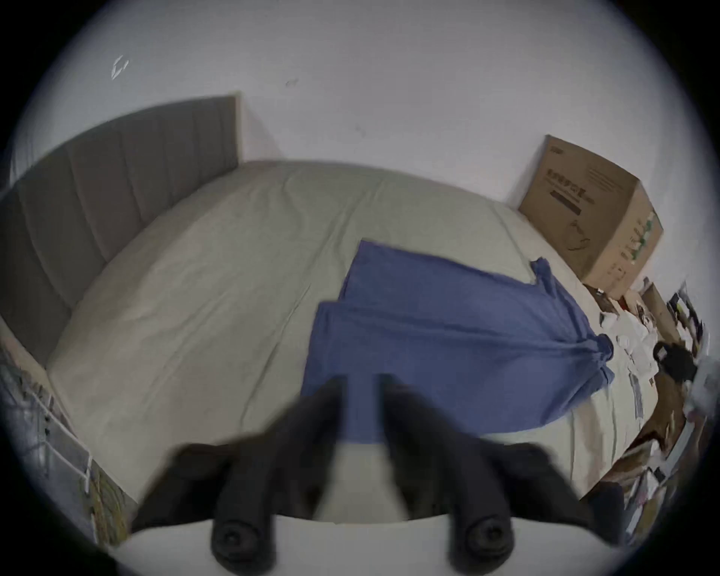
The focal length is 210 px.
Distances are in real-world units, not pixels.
distance from the point at (368, 153) to the point at (515, 386) is roughly 100.8 cm
Judging by eye, the point at (474, 197) is 84.1 cm from the camera.
The depth of the point at (492, 325) is 29.8 cm.
Seen from the camera, the point at (368, 153) lies at a depth of 85.9 cm.
The point at (515, 386) has a depth from the camera of 22.8 cm.
From the viewpoint of this photo, the point at (426, 396) is 21.3 cm away.
The direct distance between the point at (426, 396) and the point at (332, 161) works out to 97.6 cm.
Of the point at (423, 306) and the point at (332, 161), the more remote from the camera is the point at (332, 161).
